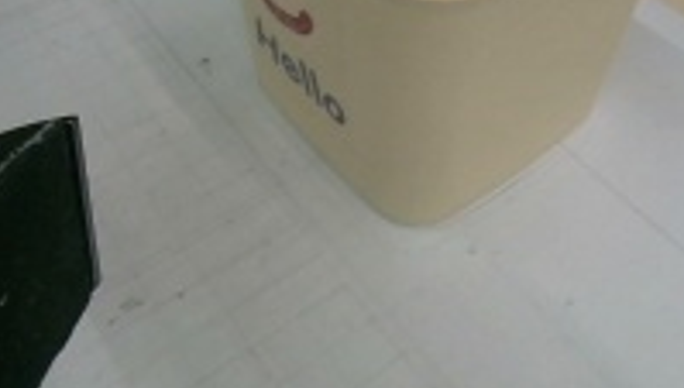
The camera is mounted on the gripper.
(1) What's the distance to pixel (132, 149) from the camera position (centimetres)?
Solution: 37.2
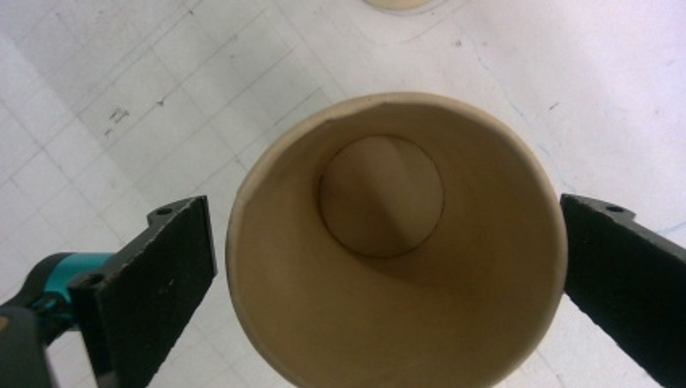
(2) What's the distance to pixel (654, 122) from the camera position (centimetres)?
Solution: 13.9
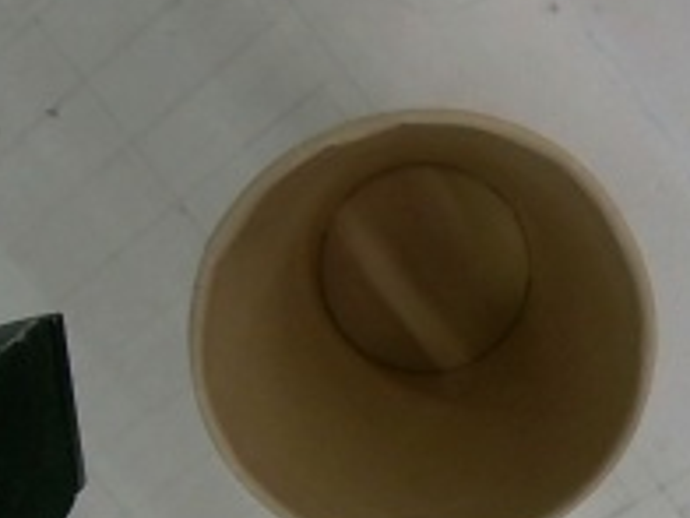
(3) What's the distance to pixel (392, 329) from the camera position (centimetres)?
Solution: 19.4
